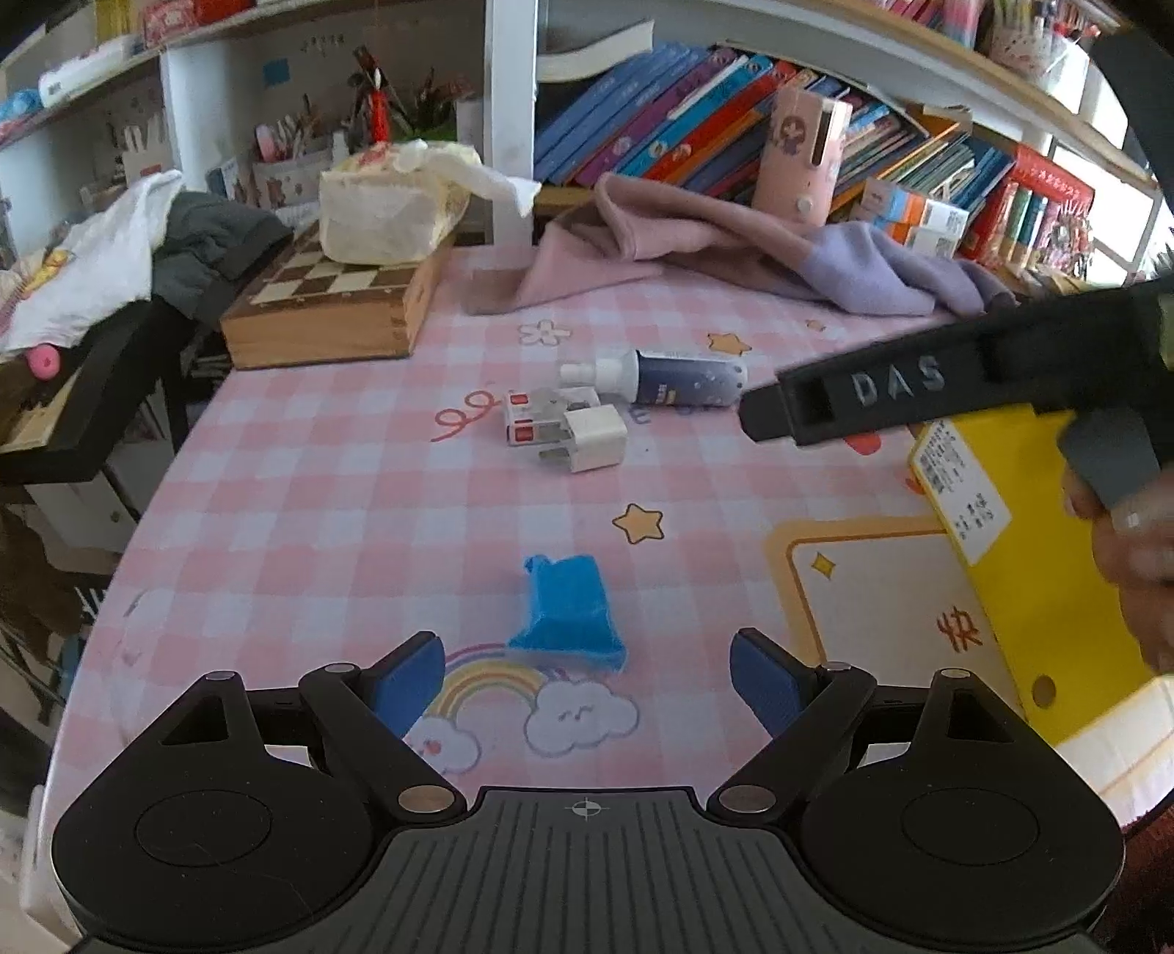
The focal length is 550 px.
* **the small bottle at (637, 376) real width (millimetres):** 32
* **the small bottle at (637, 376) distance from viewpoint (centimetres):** 31.7
